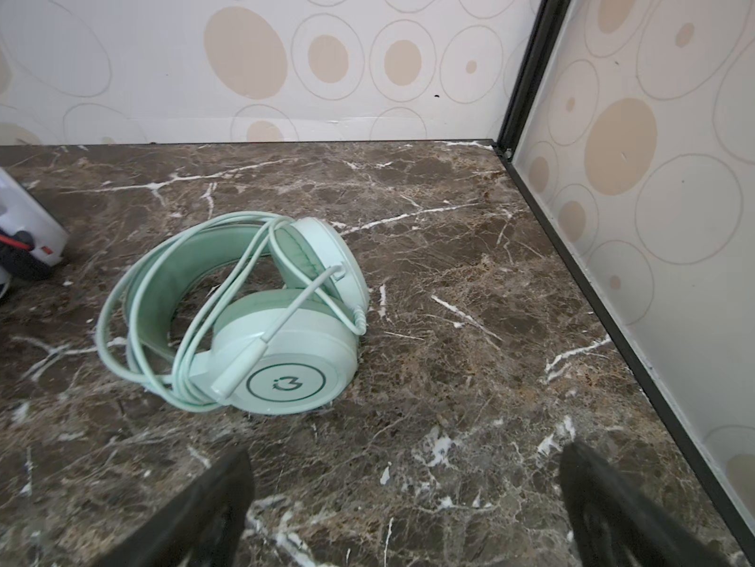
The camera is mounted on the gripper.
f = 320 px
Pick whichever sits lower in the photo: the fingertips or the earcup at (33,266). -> the fingertips
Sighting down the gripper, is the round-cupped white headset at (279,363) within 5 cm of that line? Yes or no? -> no
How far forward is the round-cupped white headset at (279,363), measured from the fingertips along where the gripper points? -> 9.7 cm
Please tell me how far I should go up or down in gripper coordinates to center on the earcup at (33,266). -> down by 3.1 cm
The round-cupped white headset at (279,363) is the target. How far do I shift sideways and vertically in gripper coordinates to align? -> left by 8.1 cm; down by 4.8 cm
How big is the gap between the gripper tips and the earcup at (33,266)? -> 39.0 cm
